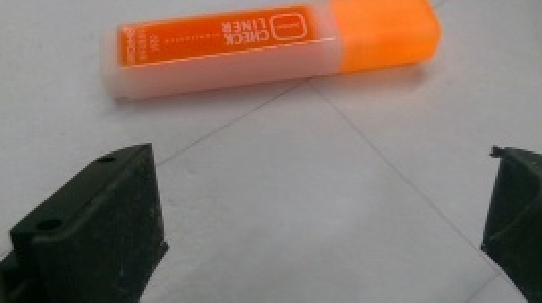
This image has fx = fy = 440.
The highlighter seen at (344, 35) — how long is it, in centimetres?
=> I'd say 11.3 centimetres.
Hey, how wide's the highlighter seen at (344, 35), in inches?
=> About 0.9 inches across.
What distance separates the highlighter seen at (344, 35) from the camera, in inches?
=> Estimated at 5.8 inches.
